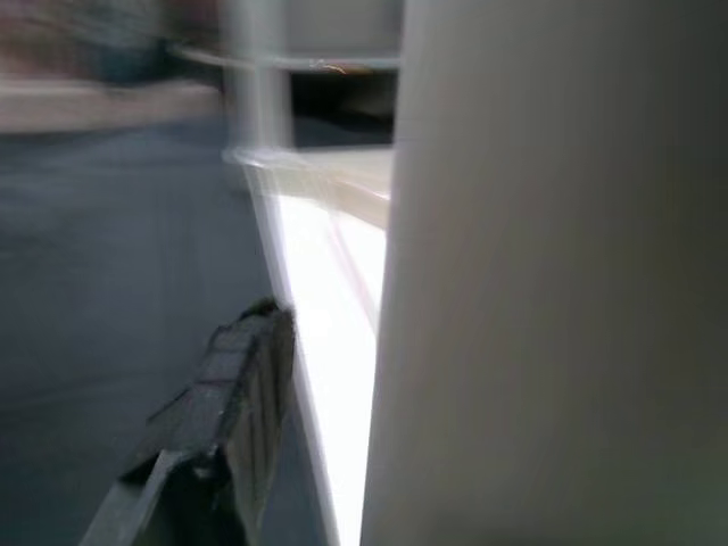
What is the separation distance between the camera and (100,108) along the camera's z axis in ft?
3.139

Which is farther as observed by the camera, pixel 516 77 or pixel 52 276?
pixel 52 276

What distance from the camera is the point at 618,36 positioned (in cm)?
4.8

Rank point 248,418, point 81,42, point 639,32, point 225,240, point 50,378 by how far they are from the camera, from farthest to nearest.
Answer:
point 81,42, point 225,240, point 50,378, point 248,418, point 639,32

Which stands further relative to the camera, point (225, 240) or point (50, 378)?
point (225, 240)

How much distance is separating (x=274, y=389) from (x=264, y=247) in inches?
15.16

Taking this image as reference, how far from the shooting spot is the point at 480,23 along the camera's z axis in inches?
1.99

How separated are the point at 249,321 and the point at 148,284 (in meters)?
0.345

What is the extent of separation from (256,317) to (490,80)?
0.064m

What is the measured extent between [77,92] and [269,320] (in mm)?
1075

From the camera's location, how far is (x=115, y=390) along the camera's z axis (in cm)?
29.1

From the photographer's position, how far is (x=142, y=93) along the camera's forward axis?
3.128 feet

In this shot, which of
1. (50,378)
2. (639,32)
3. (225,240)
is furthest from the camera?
(225,240)

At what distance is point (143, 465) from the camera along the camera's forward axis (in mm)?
62

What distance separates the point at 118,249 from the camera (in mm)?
446

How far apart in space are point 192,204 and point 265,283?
19.8 centimetres

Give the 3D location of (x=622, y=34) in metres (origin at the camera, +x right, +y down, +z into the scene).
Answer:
(0.026, -0.024, 0.048)

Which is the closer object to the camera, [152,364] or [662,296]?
[662,296]

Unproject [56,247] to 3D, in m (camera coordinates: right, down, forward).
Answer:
(-0.294, -0.020, 0.441)

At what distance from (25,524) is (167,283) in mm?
211

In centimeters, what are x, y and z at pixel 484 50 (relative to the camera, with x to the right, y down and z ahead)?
(1.3, -2.4, 5.1)

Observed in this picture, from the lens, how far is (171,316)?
36.0cm

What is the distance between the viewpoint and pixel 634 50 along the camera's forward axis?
48 mm
